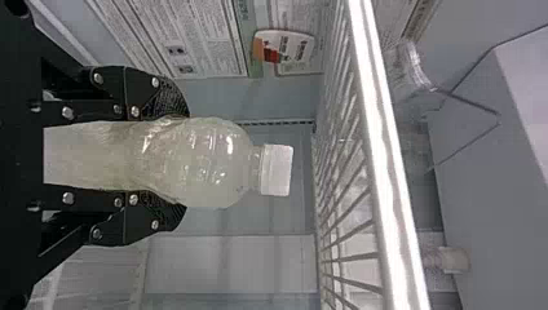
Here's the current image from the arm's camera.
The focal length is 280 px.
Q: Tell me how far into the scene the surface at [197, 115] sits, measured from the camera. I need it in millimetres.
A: Looks like 472 millimetres.
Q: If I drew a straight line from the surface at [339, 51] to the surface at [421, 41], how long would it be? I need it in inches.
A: About 5.9 inches.
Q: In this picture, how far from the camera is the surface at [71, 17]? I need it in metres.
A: Approximately 0.286 metres.
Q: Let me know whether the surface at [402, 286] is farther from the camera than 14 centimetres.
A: No.
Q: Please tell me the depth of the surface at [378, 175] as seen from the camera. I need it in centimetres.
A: 12.5 centimetres or so.
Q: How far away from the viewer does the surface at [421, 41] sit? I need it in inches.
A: Its depth is about 12.6 inches.
